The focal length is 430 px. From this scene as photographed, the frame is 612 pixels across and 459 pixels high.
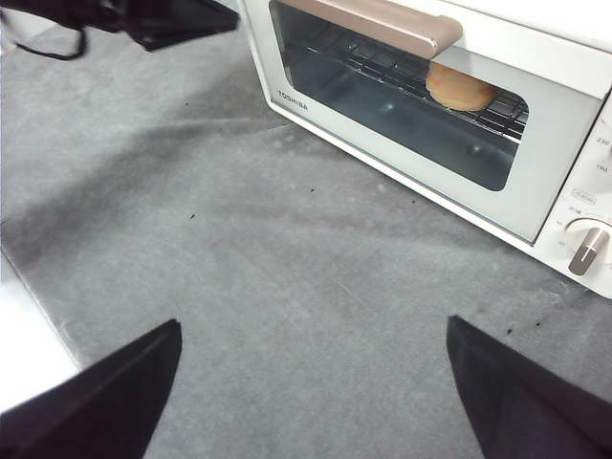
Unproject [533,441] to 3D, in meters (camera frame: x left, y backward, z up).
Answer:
(-0.042, -0.082, -0.041)

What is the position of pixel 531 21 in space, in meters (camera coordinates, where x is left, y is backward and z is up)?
(-0.105, -0.208, 0.099)

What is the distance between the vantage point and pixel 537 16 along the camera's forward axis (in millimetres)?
206

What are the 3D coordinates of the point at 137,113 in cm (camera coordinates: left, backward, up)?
(22.2, -54.4, 14.5)

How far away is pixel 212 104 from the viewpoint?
1.746 ft

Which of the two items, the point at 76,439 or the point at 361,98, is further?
the point at 361,98

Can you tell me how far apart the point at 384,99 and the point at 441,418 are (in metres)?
0.314

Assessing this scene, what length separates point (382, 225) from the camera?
15.64 inches

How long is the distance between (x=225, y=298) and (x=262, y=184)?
13.1 cm

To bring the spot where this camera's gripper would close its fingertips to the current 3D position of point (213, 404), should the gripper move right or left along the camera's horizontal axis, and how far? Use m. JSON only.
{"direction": "left", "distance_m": 0.077}

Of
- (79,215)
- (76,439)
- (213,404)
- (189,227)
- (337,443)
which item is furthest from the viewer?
(79,215)

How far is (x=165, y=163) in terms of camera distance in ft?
1.598

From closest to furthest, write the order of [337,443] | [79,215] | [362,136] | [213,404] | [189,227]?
[337,443]
[213,404]
[362,136]
[189,227]
[79,215]

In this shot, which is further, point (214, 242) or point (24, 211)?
point (24, 211)

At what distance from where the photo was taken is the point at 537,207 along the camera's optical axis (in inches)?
11.43

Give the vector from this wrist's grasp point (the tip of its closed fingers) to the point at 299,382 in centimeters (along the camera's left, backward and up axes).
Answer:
(1.2, -20.7, -8.8)

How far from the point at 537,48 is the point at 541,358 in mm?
214

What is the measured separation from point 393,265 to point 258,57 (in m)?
0.244

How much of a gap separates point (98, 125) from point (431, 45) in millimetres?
456

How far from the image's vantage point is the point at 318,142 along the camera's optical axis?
469mm

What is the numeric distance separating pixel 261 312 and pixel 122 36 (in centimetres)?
51.7

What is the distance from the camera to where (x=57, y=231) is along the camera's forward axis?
452 millimetres

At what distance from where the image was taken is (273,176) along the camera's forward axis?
17.80 inches

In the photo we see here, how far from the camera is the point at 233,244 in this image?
1.351 feet

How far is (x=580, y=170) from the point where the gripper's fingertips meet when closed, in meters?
0.200

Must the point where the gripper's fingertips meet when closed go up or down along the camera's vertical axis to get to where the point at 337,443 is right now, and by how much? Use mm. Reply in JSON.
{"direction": "down", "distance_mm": 120}

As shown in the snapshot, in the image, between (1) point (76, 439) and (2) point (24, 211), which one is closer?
(1) point (76, 439)
